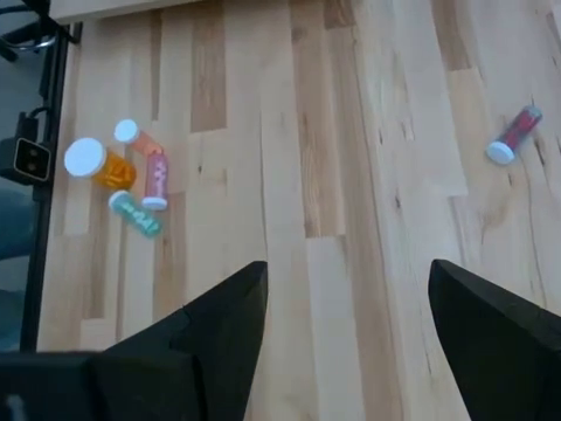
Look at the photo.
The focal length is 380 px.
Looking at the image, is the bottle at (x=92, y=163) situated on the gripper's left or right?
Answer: Left
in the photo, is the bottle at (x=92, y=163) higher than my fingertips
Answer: Yes
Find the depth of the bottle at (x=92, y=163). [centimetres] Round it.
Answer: 39 cm
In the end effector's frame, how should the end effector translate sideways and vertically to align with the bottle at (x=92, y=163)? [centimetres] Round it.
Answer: Left 24 cm, then down 3 cm
